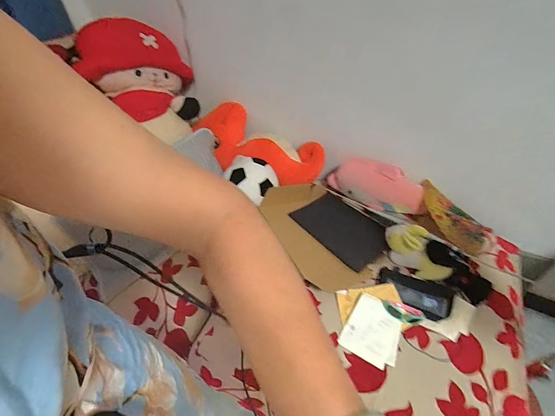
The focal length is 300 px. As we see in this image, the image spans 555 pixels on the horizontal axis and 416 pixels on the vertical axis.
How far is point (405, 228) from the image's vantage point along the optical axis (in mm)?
1014

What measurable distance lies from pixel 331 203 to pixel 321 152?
0.747 feet

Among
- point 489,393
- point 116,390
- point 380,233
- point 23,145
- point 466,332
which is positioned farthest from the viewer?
point 380,233

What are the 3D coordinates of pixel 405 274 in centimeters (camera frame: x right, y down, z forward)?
(43.2, 22.6, 101.3)

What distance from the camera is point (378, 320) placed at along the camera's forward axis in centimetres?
90.2

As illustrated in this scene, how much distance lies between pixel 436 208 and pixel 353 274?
402 mm

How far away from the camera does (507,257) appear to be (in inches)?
43.00

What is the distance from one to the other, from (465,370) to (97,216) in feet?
3.283

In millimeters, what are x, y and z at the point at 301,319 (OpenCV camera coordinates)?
(17, 80, 214)

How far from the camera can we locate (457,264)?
94.9cm

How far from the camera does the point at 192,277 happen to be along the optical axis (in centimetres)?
104.8

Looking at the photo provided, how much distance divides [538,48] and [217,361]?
1163 mm

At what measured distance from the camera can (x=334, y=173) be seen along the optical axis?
1224 millimetres

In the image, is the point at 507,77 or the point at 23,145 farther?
the point at 507,77

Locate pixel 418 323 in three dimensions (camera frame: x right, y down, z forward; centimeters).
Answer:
(42.2, 34.4, 89.4)

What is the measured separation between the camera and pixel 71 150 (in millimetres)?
173

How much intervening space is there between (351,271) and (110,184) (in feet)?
3.030

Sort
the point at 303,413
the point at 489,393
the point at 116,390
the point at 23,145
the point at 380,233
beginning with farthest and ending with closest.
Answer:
the point at 380,233 > the point at 489,393 > the point at 116,390 > the point at 303,413 > the point at 23,145

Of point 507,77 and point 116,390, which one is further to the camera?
point 507,77

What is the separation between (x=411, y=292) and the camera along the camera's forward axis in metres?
0.967

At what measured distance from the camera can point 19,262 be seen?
0.563ft

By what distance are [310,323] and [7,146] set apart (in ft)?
0.685

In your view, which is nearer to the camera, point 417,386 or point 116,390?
point 116,390
